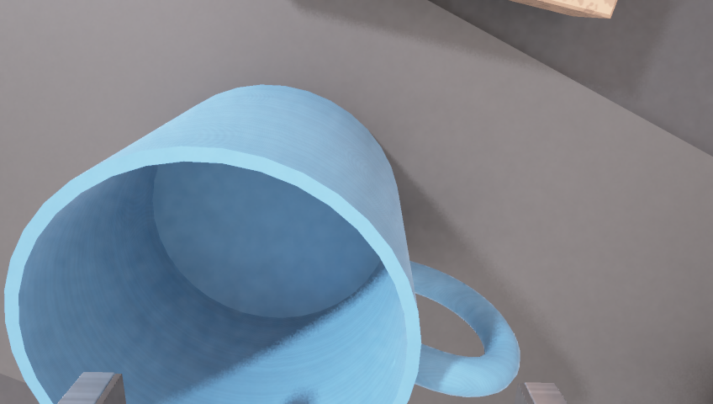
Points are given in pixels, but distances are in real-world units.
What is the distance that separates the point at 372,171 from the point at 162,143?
5.5cm

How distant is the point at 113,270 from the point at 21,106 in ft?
0.232

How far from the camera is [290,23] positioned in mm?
166

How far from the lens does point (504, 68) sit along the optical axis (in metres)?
0.170

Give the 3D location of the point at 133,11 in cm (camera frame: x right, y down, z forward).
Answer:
(-7.1, -6.1, 16.6)

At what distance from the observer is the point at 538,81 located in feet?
0.561

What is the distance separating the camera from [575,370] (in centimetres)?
21.2

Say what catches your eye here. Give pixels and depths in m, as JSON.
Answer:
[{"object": "mug", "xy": [241, 268], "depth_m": 0.194}]

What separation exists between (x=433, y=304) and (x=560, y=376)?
6.4 cm

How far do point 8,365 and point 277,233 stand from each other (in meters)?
0.133

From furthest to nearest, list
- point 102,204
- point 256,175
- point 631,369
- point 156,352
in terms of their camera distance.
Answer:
point 631,369 → point 256,175 → point 156,352 → point 102,204

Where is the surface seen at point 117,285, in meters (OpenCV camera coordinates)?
(-0.073, 0.025, 0.157)

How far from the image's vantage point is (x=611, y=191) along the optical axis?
0.605 ft

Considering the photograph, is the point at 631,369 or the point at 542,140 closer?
the point at 542,140

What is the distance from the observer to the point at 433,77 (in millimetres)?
171

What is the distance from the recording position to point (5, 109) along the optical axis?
0.583ft

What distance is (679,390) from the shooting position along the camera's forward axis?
0.215 meters

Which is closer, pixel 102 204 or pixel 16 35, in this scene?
pixel 102 204
